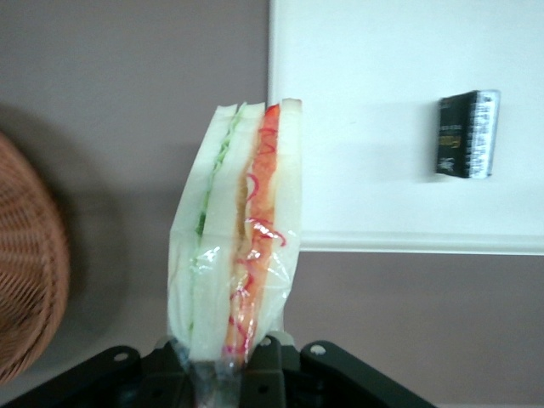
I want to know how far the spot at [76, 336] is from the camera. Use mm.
~367 mm
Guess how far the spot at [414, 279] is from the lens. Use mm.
~359 mm
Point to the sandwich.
[239, 264]
